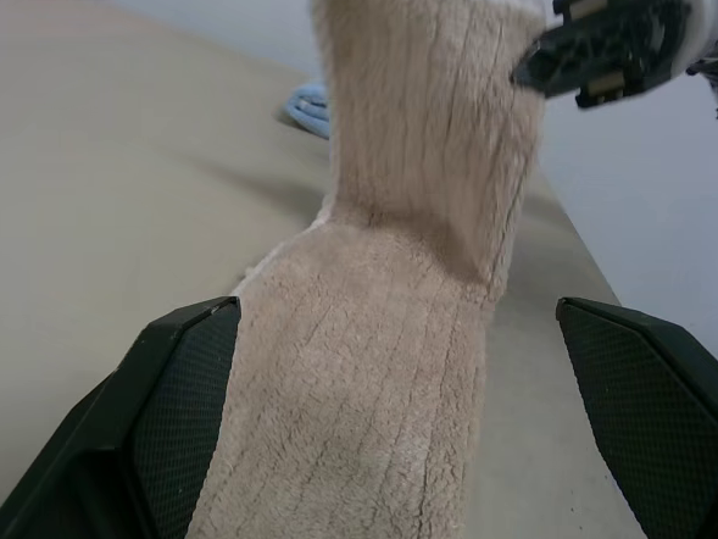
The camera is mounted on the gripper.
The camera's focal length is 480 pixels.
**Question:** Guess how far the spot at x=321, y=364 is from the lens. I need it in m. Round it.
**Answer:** 0.18 m

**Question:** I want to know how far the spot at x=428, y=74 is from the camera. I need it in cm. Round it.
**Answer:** 23 cm

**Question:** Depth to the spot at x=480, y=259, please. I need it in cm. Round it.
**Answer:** 26 cm

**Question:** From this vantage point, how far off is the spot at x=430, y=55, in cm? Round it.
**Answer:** 23 cm

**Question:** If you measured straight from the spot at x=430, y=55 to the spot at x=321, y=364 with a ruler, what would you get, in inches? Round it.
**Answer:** 6 in

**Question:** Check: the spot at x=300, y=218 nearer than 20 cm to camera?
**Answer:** no

